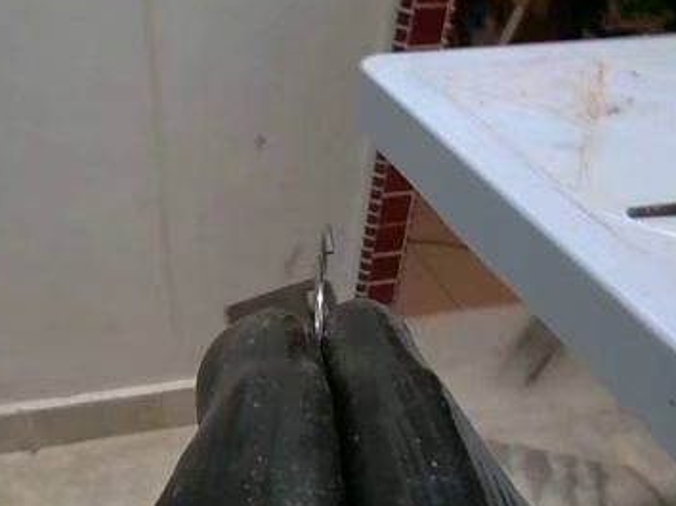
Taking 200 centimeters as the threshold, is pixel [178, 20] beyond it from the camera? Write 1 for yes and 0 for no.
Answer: 0
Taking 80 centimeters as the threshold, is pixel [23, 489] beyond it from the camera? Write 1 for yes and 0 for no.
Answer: 1
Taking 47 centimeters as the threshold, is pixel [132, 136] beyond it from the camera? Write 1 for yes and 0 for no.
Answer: 1
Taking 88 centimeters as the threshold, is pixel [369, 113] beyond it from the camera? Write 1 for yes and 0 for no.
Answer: 0
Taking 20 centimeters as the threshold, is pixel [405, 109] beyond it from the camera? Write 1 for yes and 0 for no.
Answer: 1
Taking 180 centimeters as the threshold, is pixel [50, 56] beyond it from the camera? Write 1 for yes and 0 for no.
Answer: 0
